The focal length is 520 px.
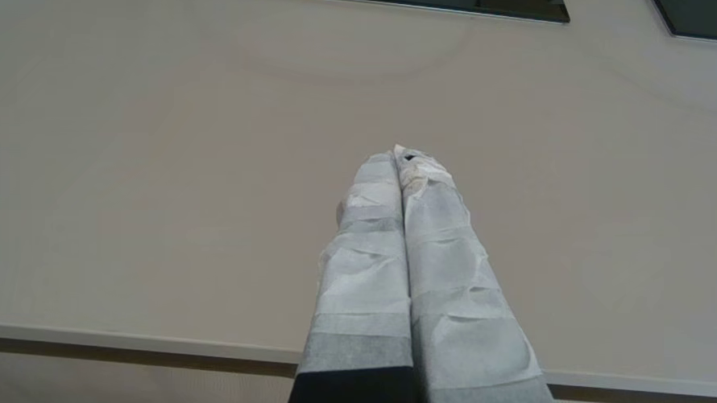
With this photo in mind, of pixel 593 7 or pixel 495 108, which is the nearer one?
pixel 495 108

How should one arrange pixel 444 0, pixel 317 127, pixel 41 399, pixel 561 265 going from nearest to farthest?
1. pixel 41 399
2. pixel 561 265
3. pixel 317 127
4. pixel 444 0

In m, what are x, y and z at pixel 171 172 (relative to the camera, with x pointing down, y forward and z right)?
(-0.016, 0.288, -0.104)

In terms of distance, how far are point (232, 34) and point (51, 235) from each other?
179 mm

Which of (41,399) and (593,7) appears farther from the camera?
(593,7)

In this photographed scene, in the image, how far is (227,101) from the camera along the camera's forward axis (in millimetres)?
322

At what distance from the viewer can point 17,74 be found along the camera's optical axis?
0.32 metres

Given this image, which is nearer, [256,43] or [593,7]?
[256,43]

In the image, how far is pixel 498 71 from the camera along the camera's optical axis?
35.8 cm

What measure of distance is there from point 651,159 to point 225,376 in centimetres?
27.9

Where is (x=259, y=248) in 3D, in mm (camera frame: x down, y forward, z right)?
(24, 265, -50)

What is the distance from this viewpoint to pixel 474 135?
0.32 meters

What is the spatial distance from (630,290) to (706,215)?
8.0cm

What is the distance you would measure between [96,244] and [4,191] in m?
0.06

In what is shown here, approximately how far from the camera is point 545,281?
0.873ft

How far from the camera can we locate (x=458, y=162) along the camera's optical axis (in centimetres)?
30.8

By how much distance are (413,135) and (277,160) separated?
8.4 cm

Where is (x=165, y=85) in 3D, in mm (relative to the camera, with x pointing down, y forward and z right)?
(-74, 326, -122)

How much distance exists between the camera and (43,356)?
22.7 centimetres

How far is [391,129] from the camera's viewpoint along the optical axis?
31.9 cm

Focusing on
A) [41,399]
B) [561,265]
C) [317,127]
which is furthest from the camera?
[317,127]

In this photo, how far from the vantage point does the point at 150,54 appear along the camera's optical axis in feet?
1.12
